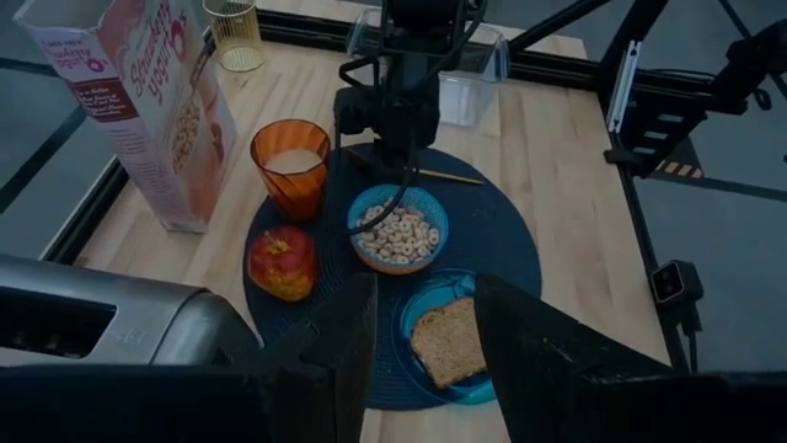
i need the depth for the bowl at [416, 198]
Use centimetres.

Approx. 51.4 centimetres

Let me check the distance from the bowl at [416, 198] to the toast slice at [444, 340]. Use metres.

Approx. 0.178 metres

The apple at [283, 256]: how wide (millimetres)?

Approx. 73 millimetres

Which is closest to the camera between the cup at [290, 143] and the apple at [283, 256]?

The apple

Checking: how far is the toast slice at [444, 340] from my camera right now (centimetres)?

Approx. 45.1 centimetres

